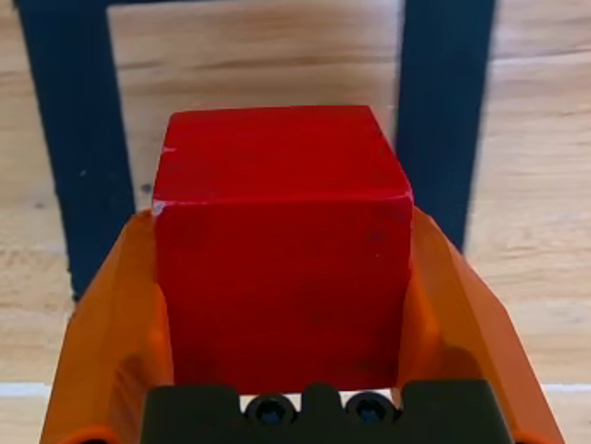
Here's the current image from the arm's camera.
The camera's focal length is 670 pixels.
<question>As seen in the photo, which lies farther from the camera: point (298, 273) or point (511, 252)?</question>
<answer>Point (511, 252).</answer>
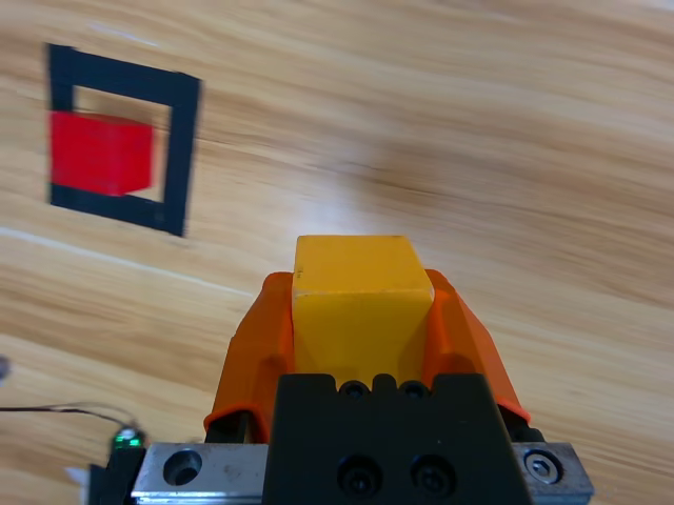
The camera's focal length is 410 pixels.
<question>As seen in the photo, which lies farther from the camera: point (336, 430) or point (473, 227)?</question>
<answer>Point (473, 227).</answer>
